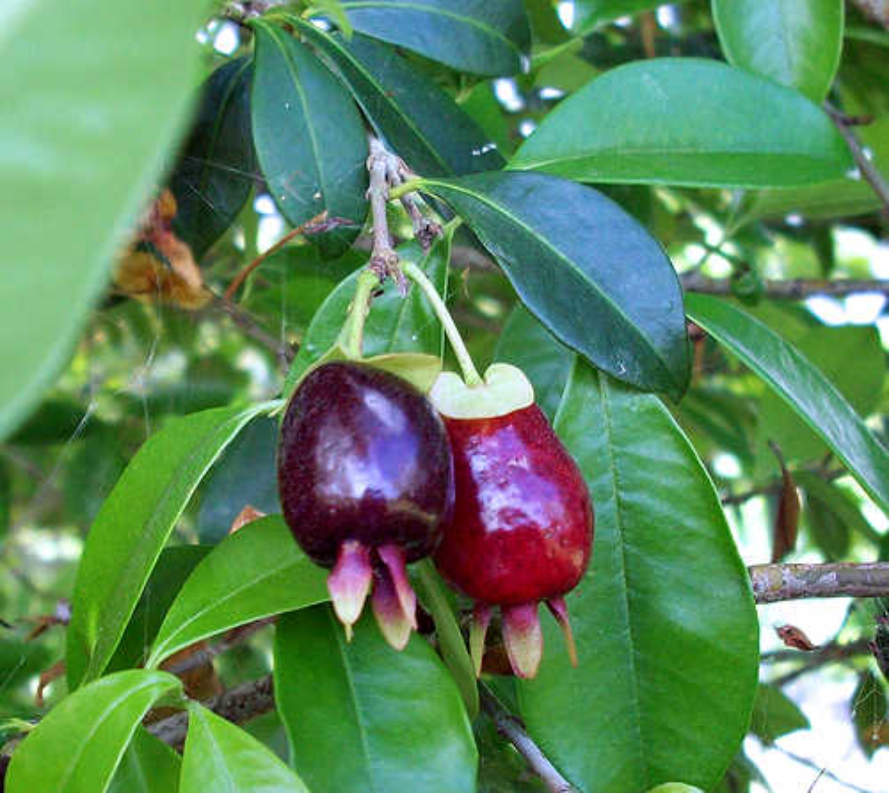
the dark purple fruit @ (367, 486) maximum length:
3.2 centimeters.
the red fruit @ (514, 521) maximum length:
3.6 centimeters.
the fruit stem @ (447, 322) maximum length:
1.8 centimeters.
